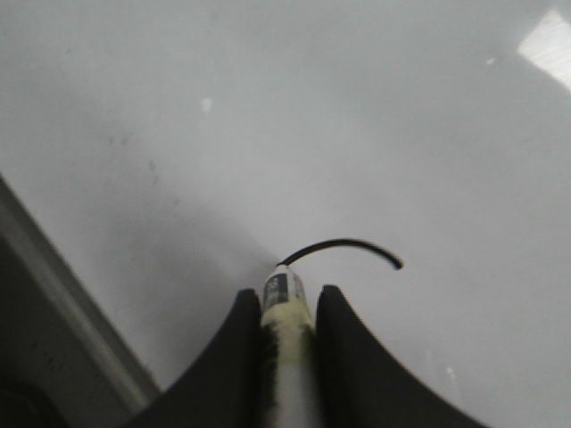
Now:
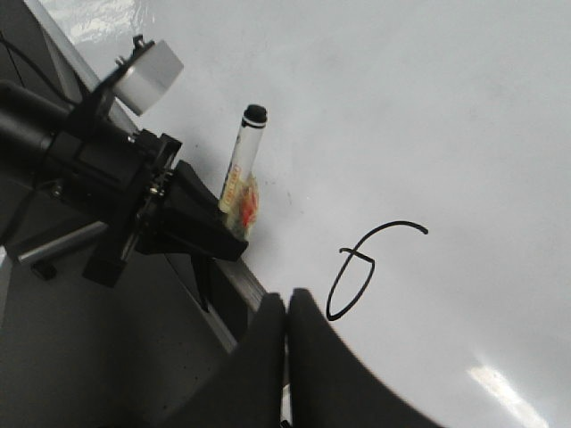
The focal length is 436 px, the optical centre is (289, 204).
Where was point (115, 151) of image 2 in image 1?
moved
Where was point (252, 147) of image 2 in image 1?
moved
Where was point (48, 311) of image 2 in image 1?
out of view
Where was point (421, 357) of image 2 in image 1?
out of view
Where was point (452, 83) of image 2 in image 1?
out of view
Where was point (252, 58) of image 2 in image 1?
out of view
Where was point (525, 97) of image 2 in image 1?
out of view
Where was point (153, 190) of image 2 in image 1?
moved
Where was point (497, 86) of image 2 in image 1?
out of view
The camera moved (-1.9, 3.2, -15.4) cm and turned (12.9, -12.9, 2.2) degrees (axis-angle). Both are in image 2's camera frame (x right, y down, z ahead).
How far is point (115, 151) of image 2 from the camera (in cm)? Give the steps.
Same point in image 1: it moved, so can't triangulate
Depth by eye ≈ 28.9 cm
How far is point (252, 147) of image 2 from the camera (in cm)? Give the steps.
Same point in image 1: it moved, so can't triangulate
Depth by eye ≈ 29.6 cm
